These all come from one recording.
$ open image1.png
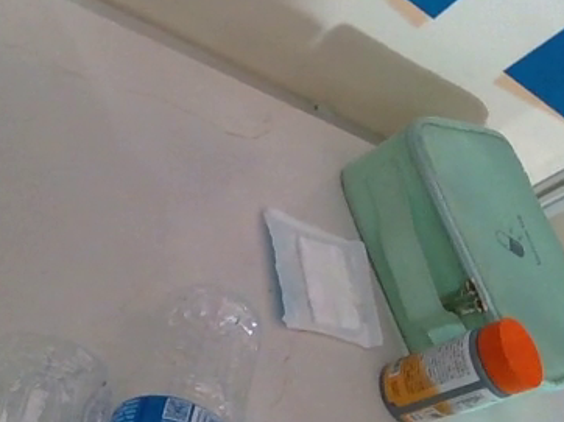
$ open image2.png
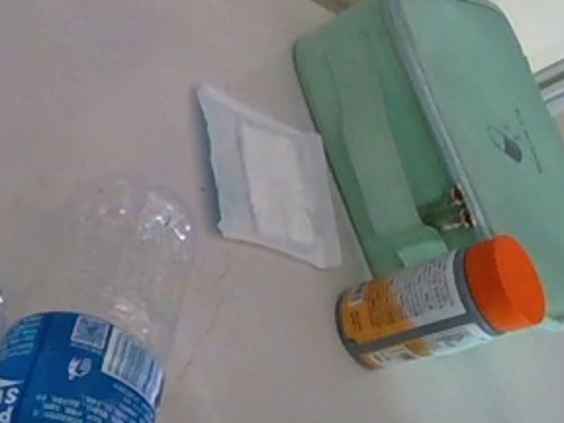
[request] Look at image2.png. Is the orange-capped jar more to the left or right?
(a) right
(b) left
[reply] (a)
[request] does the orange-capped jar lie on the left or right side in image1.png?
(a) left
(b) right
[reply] (b)
